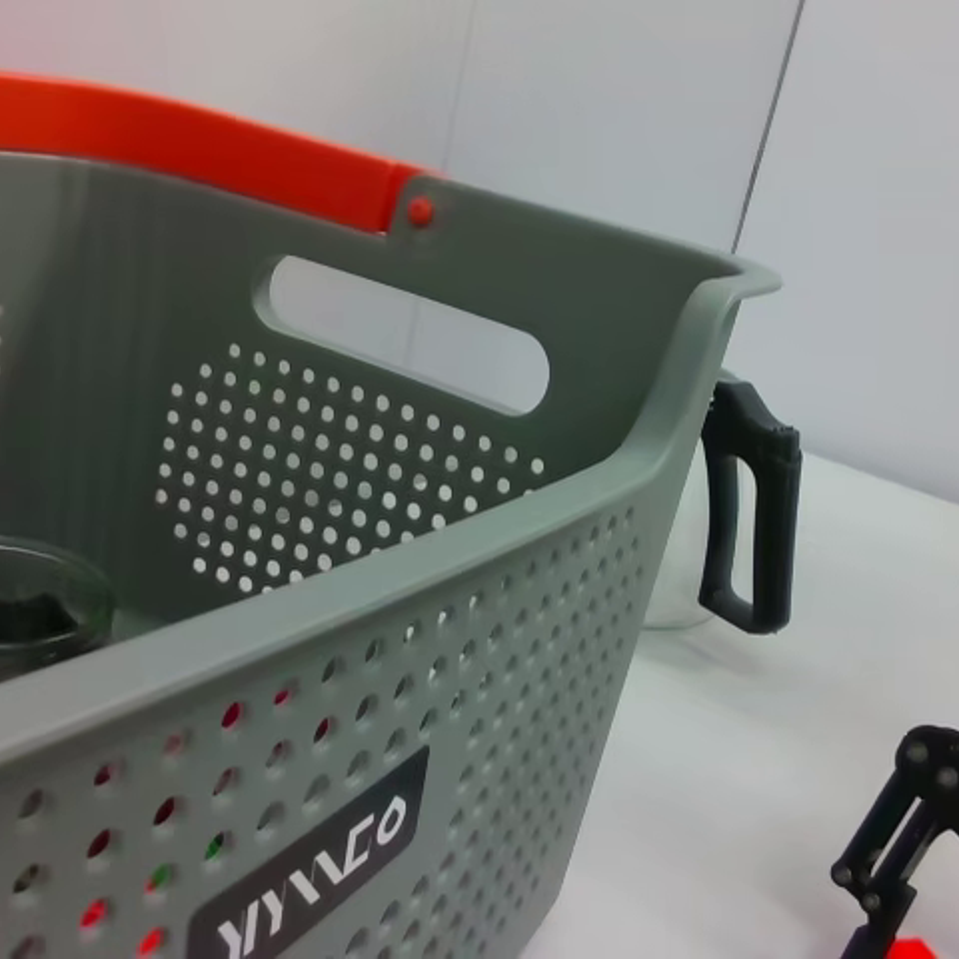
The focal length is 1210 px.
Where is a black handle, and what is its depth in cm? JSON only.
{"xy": [742, 430], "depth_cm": 51.0}
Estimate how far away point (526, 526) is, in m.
0.207
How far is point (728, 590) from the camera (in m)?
0.535
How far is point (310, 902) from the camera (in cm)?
19.8
